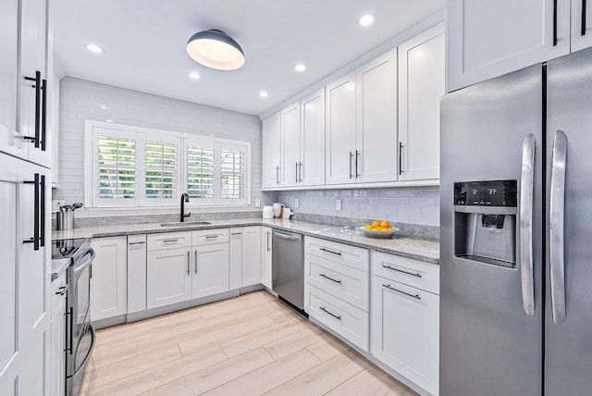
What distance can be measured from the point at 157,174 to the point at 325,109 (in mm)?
2249

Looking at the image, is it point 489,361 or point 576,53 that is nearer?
point 576,53

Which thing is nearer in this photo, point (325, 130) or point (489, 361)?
point (489, 361)

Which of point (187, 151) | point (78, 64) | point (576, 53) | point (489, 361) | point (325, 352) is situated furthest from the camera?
point (187, 151)

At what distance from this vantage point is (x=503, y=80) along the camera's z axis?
1188 millimetres

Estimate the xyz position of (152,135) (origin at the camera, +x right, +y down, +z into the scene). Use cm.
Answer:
(-182, -79, 325)

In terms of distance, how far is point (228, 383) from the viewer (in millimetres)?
1785

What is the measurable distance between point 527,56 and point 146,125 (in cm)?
361

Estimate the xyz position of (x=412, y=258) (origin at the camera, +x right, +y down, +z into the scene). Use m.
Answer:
(0.75, 0.39, 1.65)

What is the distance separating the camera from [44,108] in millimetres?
931

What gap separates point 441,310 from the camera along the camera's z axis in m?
1.42

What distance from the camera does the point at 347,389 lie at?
1.73m

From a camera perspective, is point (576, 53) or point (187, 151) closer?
point (576, 53)

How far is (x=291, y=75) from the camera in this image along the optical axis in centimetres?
280

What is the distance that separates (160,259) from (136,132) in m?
1.59

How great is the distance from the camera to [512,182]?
1136 mm

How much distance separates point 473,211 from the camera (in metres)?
1.26

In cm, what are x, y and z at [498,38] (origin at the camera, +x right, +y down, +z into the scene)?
(97, -76, 123)

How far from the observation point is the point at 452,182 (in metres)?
1.36

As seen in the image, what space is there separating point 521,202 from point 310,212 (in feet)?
8.73

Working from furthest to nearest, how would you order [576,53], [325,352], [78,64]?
[78,64]
[325,352]
[576,53]

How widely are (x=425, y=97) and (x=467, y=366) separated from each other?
1744 millimetres

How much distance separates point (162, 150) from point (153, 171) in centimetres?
30
